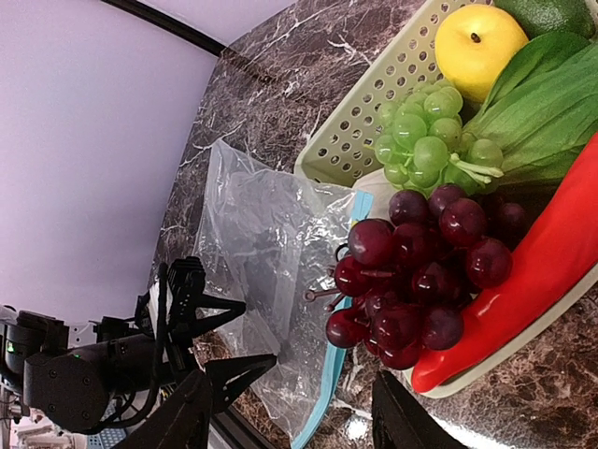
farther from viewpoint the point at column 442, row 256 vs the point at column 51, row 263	The point at column 51, row 263
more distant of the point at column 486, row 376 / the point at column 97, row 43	The point at column 97, row 43
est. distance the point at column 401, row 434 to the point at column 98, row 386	213 mm
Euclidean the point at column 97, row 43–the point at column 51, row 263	557 mm
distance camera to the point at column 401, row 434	65 mm
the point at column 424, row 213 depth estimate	142 mm
